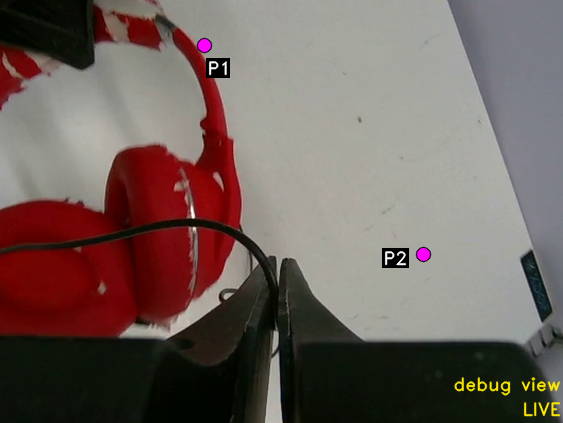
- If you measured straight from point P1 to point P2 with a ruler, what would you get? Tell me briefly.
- Looks like 13.7 inches.
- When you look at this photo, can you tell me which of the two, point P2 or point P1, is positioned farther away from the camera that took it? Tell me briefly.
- Point P2 is deeper.
